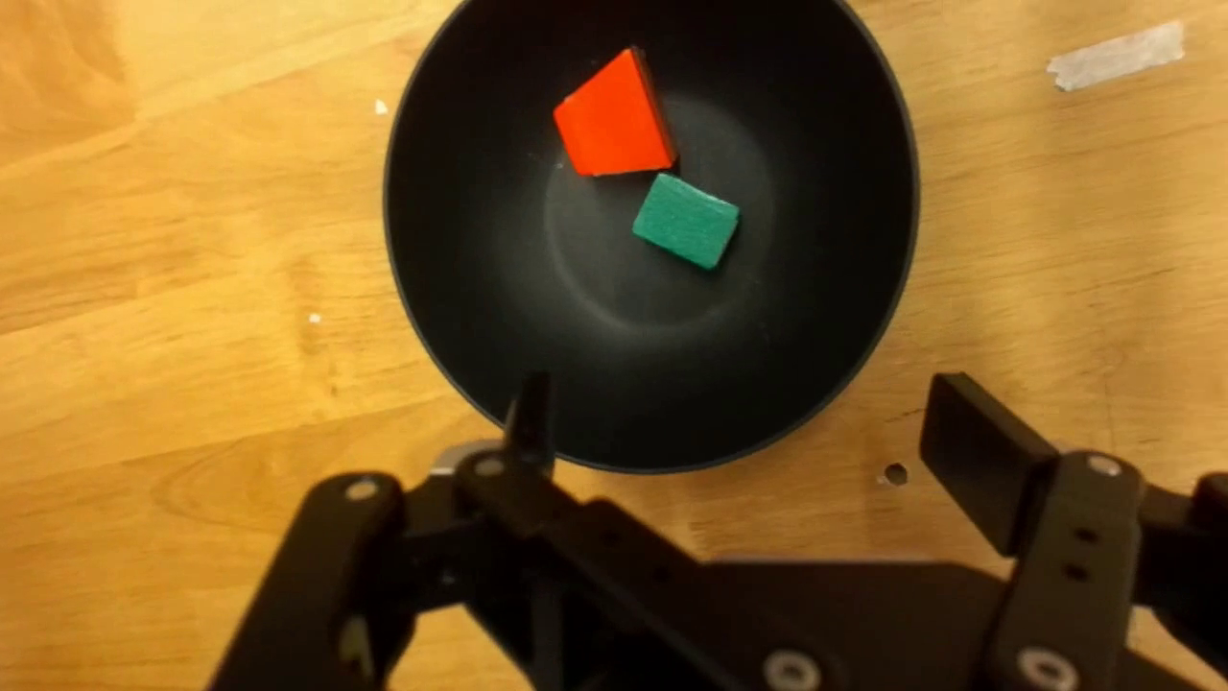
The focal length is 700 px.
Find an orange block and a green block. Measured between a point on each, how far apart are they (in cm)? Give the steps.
Orange block: pixel (615, 121), depth ≈ 23.7 cm
Green block: pixel (686, 221), depth ≈ 24.5 cm
Gap across the image ≈ 4.1 cm
Depth gap = 24.5 - 23.7 = 0.8 cm
Distance = √(gap across the image² + depth gap²) = √(4.1² + 0.8²) = 4.2 cm
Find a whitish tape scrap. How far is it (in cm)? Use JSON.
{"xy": [1118, 56], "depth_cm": 24.4}
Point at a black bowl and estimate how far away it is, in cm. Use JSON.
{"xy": [479, 278], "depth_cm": 26.8}
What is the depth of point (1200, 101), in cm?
24.2
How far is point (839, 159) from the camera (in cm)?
23.9
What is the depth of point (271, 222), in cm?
31.3
